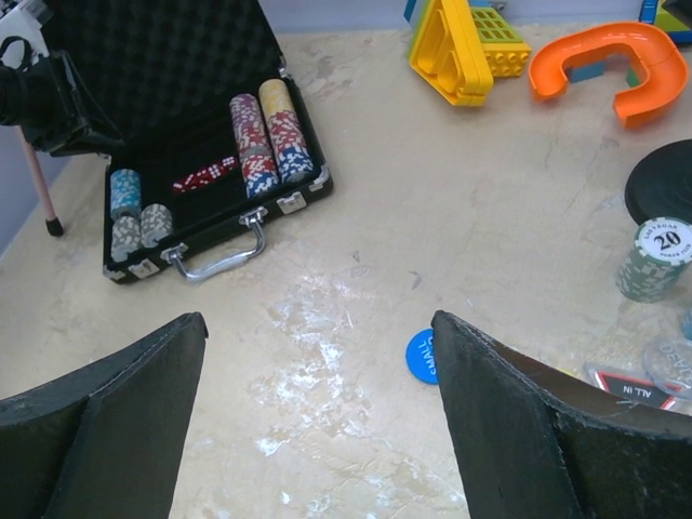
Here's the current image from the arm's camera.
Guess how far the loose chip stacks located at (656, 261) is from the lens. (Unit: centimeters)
about 34.2 centimeters
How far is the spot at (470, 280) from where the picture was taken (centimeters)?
about 44.5 centimeters
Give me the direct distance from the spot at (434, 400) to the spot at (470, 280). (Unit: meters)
about 0.117 meters
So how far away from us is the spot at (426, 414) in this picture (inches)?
about 15.7 inches
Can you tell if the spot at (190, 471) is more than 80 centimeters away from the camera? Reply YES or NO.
NO
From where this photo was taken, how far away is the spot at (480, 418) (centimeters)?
about 10.7 centimeters
